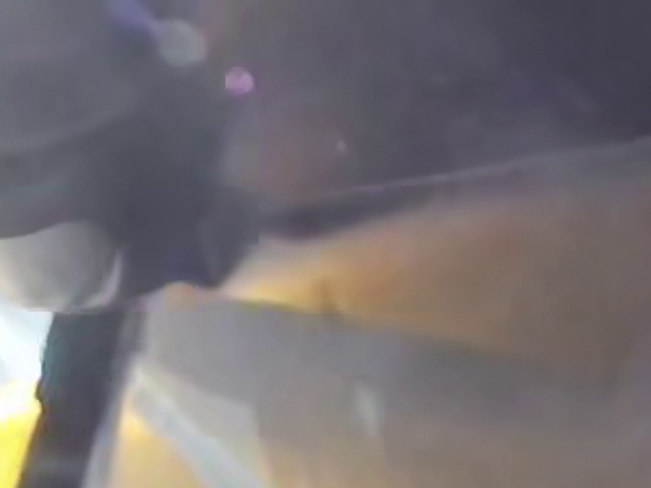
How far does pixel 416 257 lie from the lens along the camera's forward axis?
0.089 meters

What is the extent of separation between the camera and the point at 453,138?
0.084m

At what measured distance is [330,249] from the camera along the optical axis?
95 millimetres

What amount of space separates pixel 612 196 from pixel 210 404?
0.082 metres

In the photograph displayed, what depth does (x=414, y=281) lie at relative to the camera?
0.089 metres

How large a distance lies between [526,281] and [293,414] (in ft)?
0.147

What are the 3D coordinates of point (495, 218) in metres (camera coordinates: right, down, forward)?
(0.024, -0.004, 0.082)

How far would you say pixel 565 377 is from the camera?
0.074 meters

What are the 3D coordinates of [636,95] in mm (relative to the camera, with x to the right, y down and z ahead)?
(40, -19, 72)

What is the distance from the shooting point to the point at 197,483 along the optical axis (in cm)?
10.4

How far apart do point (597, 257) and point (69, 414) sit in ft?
0.311

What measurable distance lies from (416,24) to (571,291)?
4.1 centimetres

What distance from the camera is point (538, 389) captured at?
75 millimetres

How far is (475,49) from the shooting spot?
76 millimetres

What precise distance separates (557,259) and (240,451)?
5.9cm

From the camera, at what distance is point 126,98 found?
0.092 metres

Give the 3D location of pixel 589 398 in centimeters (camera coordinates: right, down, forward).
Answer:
(3.2, 1.9, 7.2)

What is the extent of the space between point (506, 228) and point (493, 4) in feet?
0.099
